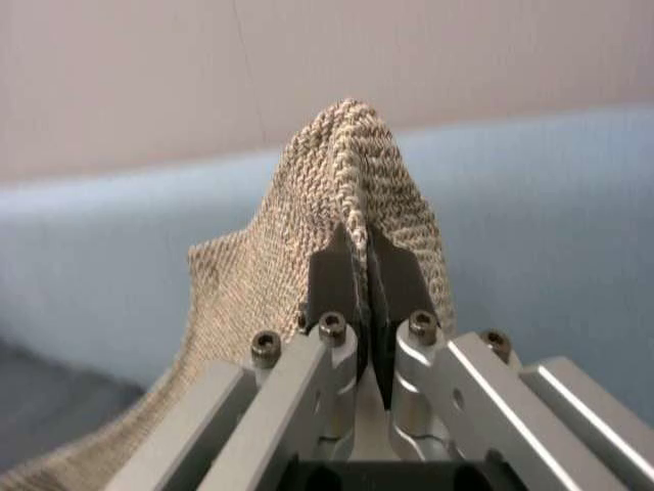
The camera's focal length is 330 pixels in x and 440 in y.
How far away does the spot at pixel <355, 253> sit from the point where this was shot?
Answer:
5.0 in
